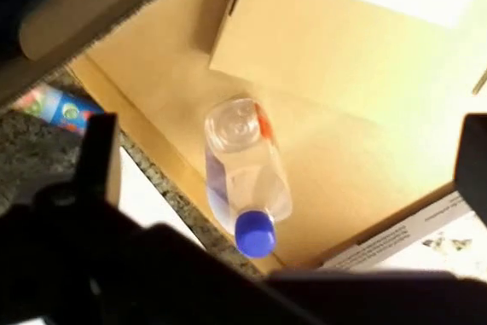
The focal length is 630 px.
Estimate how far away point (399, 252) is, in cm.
65.1
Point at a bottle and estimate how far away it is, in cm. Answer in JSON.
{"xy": [246, 173], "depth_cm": 50.3}
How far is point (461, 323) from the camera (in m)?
0.087
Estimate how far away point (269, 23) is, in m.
0.544
